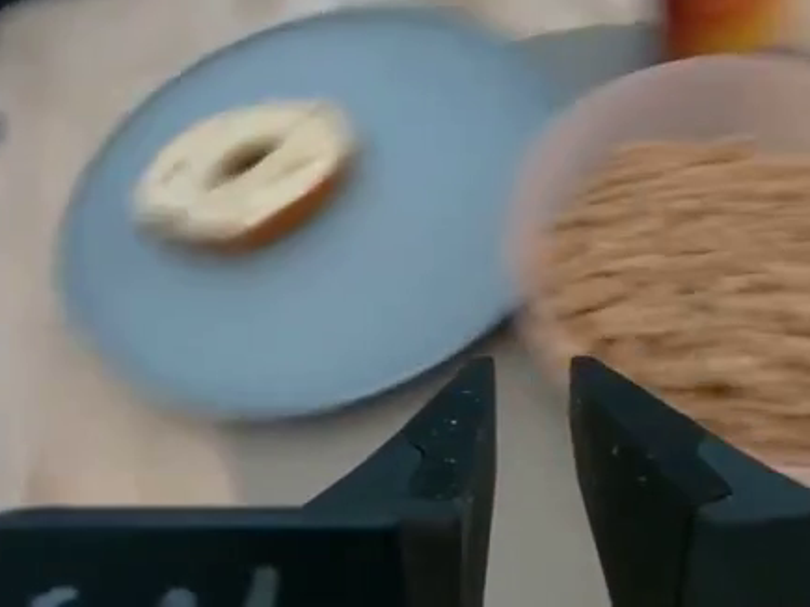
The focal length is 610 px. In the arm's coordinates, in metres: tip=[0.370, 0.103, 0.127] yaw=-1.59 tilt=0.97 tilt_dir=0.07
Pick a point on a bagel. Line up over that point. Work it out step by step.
Bagel: pixel (244, 175)
Where the gripper would land: (557, 531)
Offset right in the picture ≈ -0.146 m
Offset up in the picture ≈ 0.168 m
Picture right, in the arm's axes = (cos(yaw), sin(yaw)) = (cos(-1.59), sin(-1.59)) = (-0.019, -1.000)
Picture up, in the arm's axes = (-sin(yaw), cos(yaw)) = (1.000, -0.019)
Move = offset right · picture right + offset up · picture up = -0.146 · (-0.019, -1.000) + 0.168 · (1.000, -0.019) = (0.171, 0.143) m
New position = tip + move = (0.370, 0.103) + (0.171, 0.143) = (0.541, 0.246) m
Length of the move = √(0.171² + 0.143²) = 0.223 m
Lined up before the move (within 0.02 m)? 0.223 ≥ 0.02, so no
